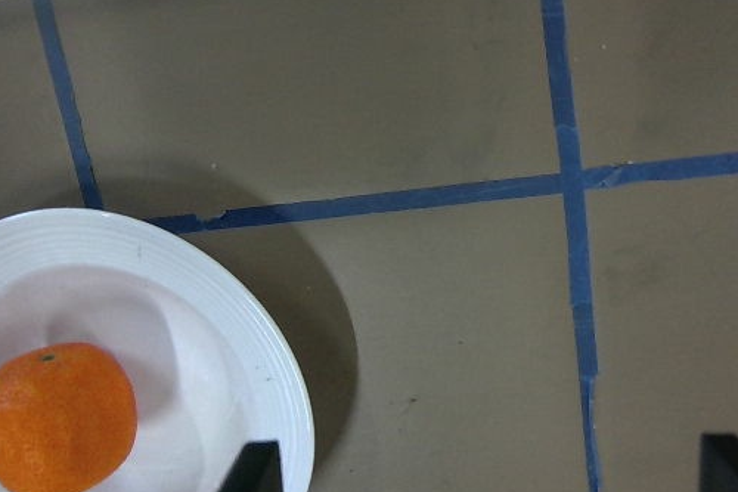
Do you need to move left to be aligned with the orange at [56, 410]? yes
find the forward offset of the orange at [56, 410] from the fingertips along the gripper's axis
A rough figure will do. 6 in
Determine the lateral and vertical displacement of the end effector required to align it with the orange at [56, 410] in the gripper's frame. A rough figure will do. left 7 in, down 2 in
